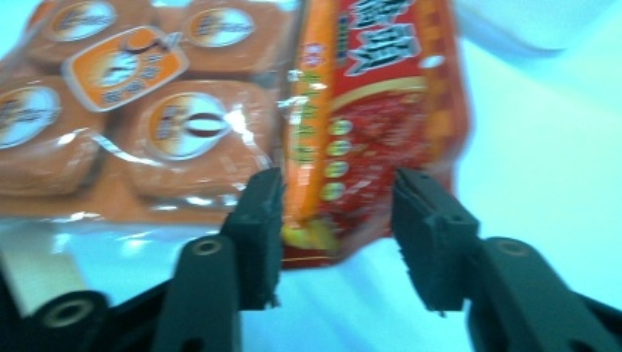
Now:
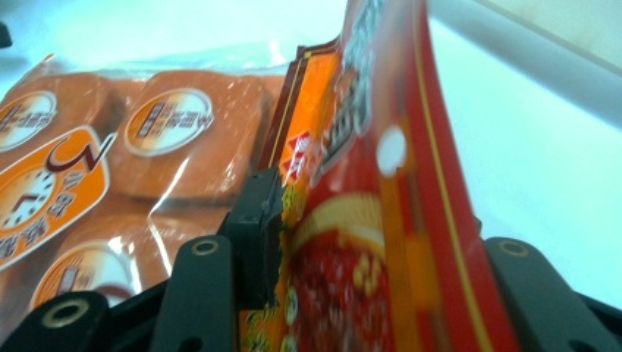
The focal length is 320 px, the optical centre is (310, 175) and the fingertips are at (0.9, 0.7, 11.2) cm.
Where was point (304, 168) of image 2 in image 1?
[324, 62]
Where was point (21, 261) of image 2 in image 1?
[130, 103]
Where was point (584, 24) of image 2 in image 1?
out of view
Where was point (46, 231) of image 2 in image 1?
[145, 87]
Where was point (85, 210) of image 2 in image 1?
[172, 76]
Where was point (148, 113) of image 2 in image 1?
[201, 21]
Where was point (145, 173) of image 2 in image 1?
[213, 57]
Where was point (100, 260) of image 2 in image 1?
[194, 101]
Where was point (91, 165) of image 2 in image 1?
[166, 50]
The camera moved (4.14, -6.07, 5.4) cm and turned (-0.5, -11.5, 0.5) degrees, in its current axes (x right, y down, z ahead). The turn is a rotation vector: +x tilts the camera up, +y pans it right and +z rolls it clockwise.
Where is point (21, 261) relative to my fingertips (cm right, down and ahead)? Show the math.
Match in image 1: (130, 103)
Lens distortion: small
Without the rotation = (130, 103) rotated by (0.5, 11.5, -0.5) degrees = (206, 107)
Disparity in x = 206 - 21 = 185 px
Pixels from centre = 206 - 310 = -104 px
Depth = (focal length * move right - pixels from centre * move ahead) / disparity = (320 * 4.14 - (-104) * 5.4) / 185 = (1324.8 - (-561.6)) / 185 = 1886.4 / 185 = 10.2 cm
Right of the camera = (x - centre x) * depth / focal length = (21 - 310) * 10.2 / 320 = -9.2 cm
Down from the camera = (y - centre y) * depth / focal length = (261 - 175) * 10.2 / 320 = 2.7 cm
From the fingertips = (right, down, depth) - fingertips = (-9.2, 2.7, 10.2) - (0.9, 0.7, 11.2) = (-10.1, 2.0, -1.0) cm
If I closed now, would that point be between the fingertips? no
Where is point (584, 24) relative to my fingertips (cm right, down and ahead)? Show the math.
Match in image 1: out of view, so can't triangulate
Depth by eye: about 12.1 cm
Right of the camera: about 10.5 cm
Down from the camera: about -5.8 cm
From the fingertips = (right, down, depth) - fingertips = (10.5, -5.8, 12.1) - (0.9, 0.7, 11.2) = (9.6, -6.5, 0.9) cm
If I closed now, would that point be between the fingertips? no
